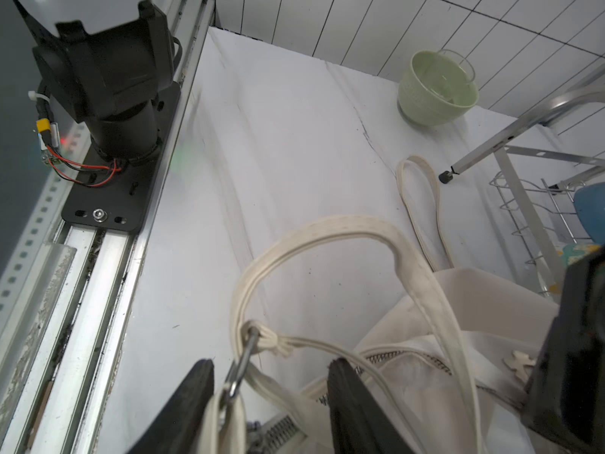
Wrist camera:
> Relative to the gripper, how far over to the left or right is the strap at 416,159? In inches, please. Tell me briefly.
The TCP must translate sideways to align with the strap at 416,159, by 8.5 inches right.
> What advance is still needed to bring the fingertips level with the strap at 416,159? In inches, please. Tell me briefly.
The axial distance from the jaws to the strap at 416,159 is 12.8 inches.
